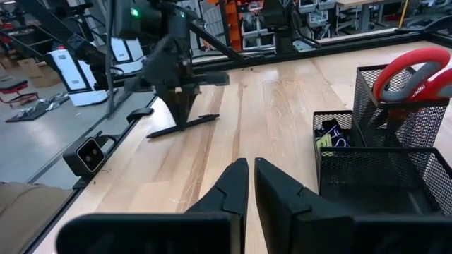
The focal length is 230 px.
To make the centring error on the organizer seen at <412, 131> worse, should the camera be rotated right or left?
left
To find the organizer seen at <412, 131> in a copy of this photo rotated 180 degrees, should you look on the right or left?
left
